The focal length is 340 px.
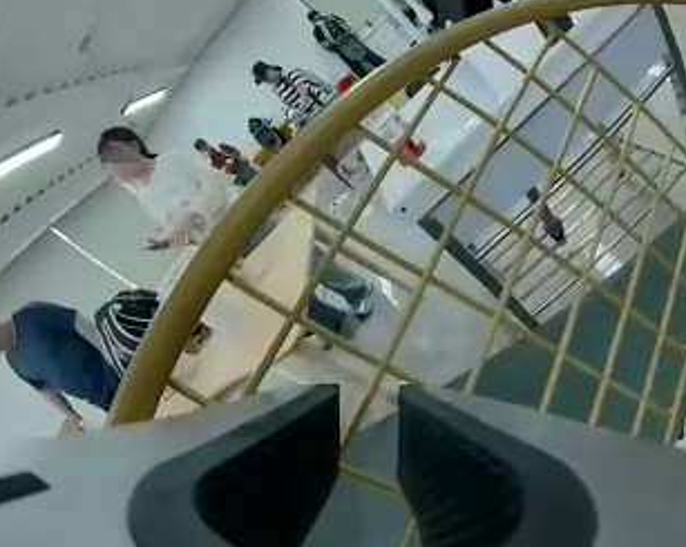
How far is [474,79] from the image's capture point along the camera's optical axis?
48.8 centimetres

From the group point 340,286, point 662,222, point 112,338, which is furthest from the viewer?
point 340,286

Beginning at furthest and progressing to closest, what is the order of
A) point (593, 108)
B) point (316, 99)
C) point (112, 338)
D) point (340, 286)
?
point (316, 99) > point (340, 286) > point (112, 338) > point (593, 108)

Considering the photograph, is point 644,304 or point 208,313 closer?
point 644,304

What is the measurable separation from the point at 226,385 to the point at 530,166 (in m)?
0.901

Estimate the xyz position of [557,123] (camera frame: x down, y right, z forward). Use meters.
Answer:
(-0.262, 0.389, 0.499)

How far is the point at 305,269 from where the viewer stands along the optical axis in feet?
2.915

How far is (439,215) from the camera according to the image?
1.935ft

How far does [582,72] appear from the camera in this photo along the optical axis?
44.4 centimetres

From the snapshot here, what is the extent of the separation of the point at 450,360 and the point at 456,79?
3.487ft

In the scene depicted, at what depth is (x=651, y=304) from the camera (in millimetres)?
550

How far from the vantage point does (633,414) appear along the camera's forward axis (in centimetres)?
48.9

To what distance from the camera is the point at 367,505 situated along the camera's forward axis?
32.97 inches

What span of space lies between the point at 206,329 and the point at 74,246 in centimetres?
433.2

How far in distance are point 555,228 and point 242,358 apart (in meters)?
0.908

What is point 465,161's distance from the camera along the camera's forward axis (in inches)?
20.63

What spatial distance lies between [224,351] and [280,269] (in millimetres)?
310

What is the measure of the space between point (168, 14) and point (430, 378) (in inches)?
186.04

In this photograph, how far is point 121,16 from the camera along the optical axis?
2460 millimetres

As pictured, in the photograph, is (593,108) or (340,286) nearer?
(593,108)

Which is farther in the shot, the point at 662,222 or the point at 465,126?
the point at 662,222

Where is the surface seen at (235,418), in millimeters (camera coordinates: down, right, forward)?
(38, -28, 85)

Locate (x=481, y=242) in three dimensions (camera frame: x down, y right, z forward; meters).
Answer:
(-0.058, 0.278, 0.642)
